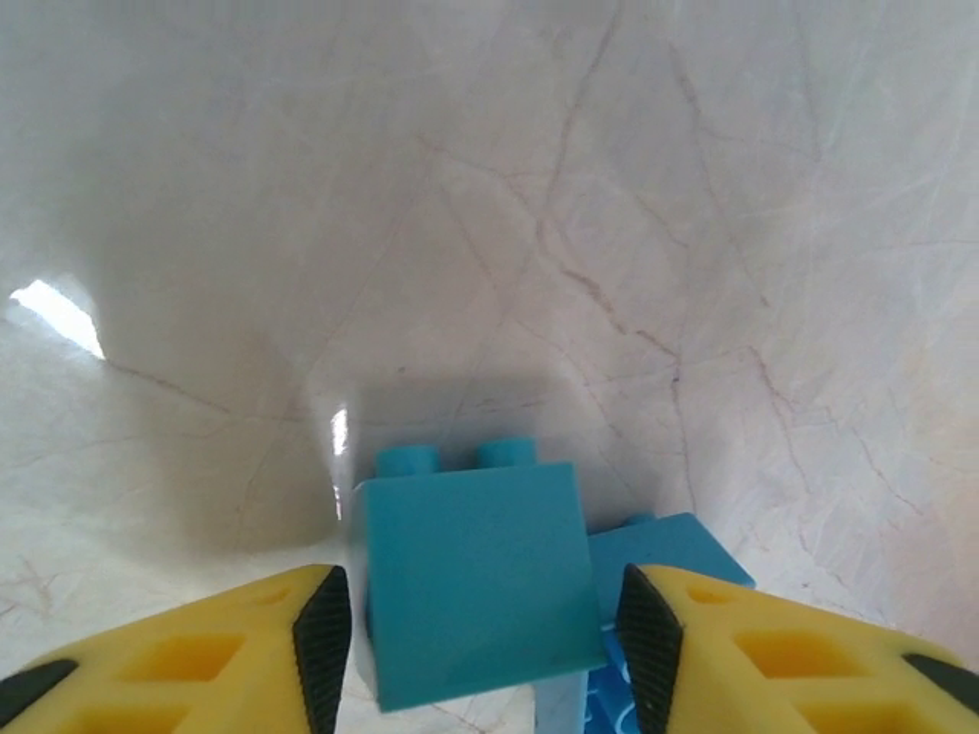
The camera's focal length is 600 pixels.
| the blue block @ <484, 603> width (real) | 3 cm |
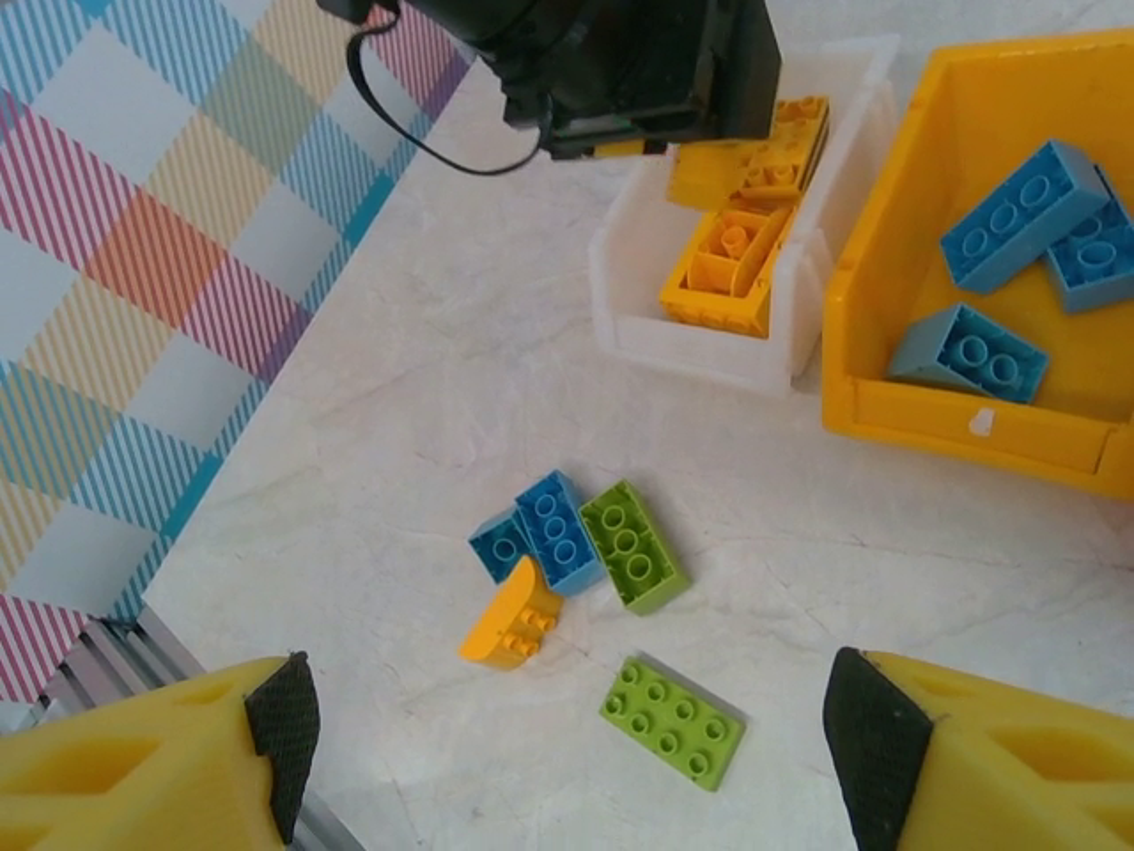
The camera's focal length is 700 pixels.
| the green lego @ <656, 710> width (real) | 3 cm |
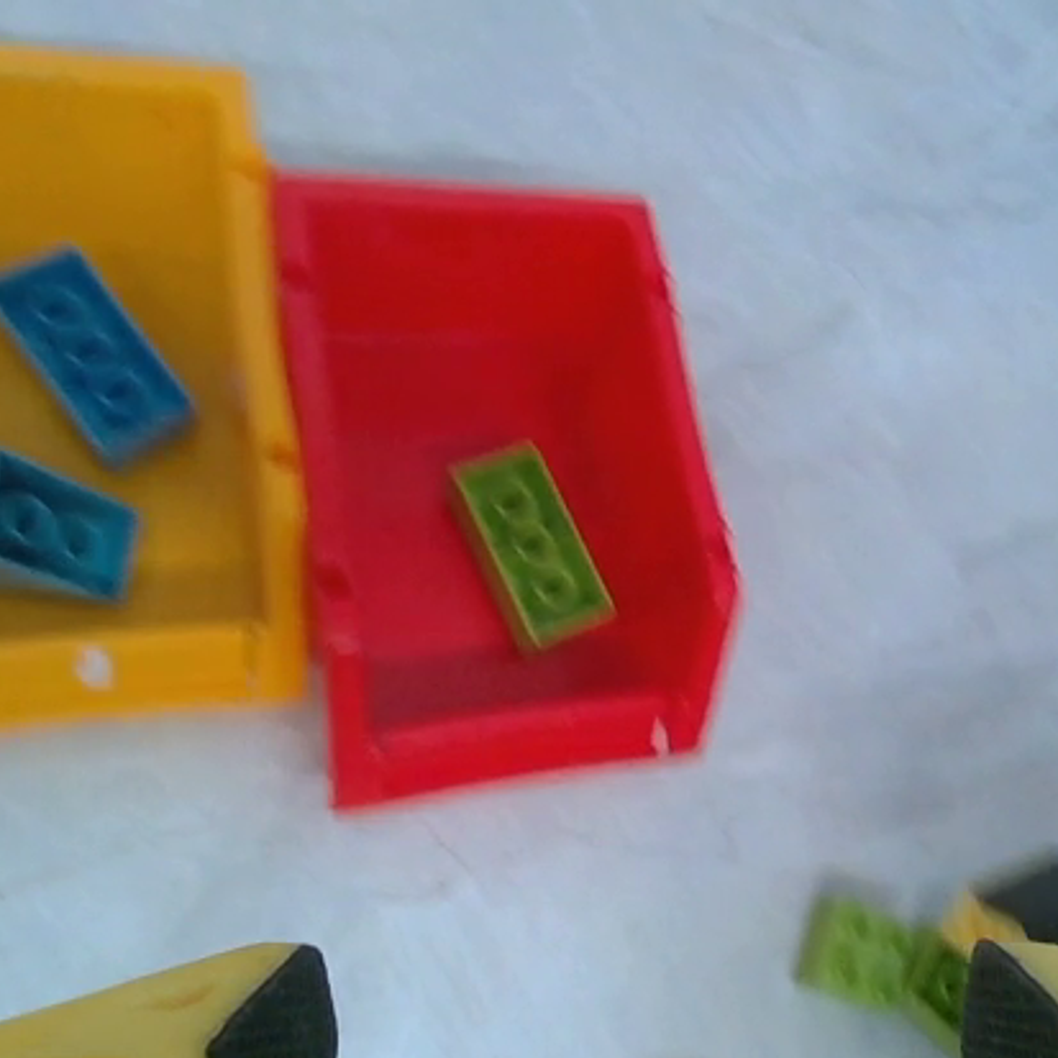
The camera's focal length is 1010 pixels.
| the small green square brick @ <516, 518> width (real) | 4 cm |
